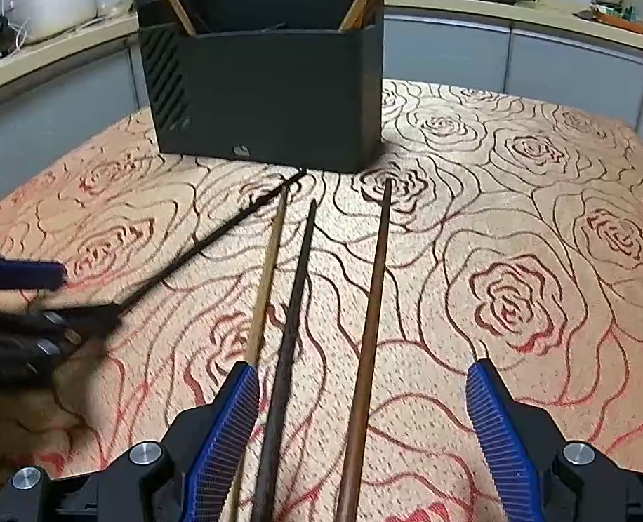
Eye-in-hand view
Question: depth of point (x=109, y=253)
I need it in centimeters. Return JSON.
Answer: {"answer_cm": 27.0}

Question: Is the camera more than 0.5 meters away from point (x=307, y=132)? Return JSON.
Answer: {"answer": false}

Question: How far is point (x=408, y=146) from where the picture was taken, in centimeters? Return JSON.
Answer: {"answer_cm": 38.0}

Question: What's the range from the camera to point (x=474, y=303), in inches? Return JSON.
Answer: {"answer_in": 8.5}

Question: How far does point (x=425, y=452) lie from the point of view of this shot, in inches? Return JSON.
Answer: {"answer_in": 6.0}

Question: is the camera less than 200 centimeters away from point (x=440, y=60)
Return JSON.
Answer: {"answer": true}

